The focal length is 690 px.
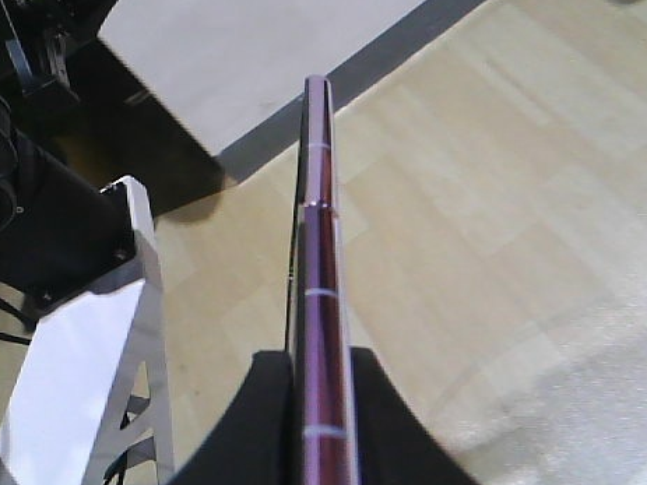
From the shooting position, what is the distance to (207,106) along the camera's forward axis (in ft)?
4.71

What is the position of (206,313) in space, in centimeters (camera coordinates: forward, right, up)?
(146.2, -24.7, -15.1)

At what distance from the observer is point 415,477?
0.08 metres

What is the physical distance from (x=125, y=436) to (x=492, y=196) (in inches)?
40.02

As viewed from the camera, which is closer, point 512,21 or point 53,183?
point 53,183

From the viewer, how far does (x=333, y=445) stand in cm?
8.8

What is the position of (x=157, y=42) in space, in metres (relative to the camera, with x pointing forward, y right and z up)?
(1.293, -0.311, 0.376)

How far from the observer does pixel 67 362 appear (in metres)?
0.53

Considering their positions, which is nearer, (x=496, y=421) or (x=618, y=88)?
(x=496, y=421)

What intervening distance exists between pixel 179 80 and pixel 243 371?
0.59 meters

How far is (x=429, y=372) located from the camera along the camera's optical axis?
3.946ft

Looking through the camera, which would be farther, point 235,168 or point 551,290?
point 235,168

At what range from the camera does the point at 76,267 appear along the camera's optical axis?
1.595ft

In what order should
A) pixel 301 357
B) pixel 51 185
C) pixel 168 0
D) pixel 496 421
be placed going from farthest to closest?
1. pixel 168 0
2. pixel 496 421
3. pixel 51 185
4. pixel 301 357

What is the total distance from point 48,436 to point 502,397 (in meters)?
0.81

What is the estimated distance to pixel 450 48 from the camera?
5.054ft

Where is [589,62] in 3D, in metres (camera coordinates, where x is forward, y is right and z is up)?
(1.374, 0.523, 0.356)

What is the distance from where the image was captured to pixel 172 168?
68.04 inches

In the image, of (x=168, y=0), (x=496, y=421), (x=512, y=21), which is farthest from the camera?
(x=512, y=21)

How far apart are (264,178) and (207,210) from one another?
157 millimetres

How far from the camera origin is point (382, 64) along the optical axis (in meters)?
1.55

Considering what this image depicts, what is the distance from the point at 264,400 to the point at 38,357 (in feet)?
1.63

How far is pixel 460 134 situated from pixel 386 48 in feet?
0.90
